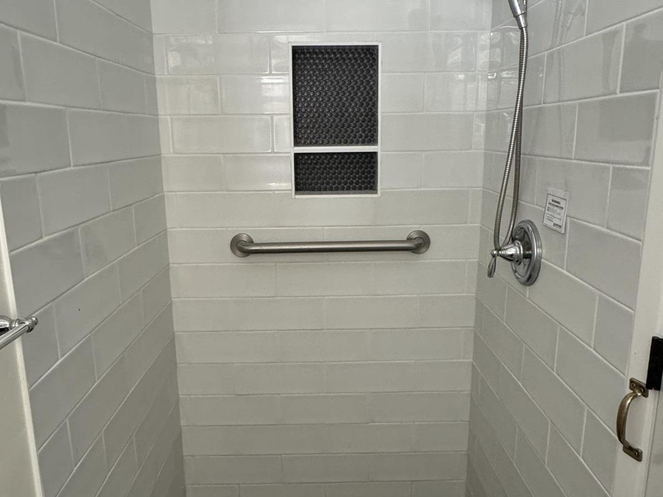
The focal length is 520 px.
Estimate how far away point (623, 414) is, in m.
0.918
